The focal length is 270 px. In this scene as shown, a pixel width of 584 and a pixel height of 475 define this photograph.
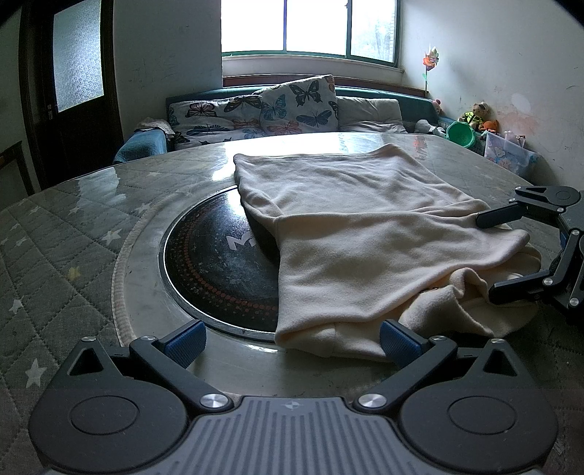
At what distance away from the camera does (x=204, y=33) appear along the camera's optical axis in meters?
1.307

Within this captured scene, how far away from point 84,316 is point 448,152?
70.3 cm

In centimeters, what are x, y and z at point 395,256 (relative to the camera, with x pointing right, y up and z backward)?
(7.9, 0.0, -19.7)

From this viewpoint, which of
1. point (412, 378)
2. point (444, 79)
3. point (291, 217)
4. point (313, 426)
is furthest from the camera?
point (444, 79)

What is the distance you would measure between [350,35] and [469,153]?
2.530 m

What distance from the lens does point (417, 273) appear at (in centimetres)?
18.4

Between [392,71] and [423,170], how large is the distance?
9.333 feet

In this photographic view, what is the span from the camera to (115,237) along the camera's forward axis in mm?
232

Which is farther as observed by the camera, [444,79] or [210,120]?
[444,79]

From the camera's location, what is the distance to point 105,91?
132.1 cm

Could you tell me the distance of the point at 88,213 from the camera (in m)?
0.274

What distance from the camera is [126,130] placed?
1507 mm

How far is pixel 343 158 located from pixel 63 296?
1.300ft

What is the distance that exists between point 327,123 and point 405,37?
5.880ft

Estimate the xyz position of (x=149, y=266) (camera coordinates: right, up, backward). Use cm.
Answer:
(-11.9, -0.8, -20.2)

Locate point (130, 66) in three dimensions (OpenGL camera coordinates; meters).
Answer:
(-1.124, 1.308, -1.249)

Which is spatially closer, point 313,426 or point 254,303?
point 313,426

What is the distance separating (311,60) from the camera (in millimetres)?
2063

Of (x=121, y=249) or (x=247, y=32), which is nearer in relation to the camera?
(x=121, y=249)

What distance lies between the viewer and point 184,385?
0.066m

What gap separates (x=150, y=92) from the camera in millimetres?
1431

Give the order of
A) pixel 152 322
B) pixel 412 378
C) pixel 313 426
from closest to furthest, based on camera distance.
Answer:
pixel 313 426 < pixel 412 378 < pixel 152 322

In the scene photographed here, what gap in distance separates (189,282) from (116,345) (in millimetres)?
74
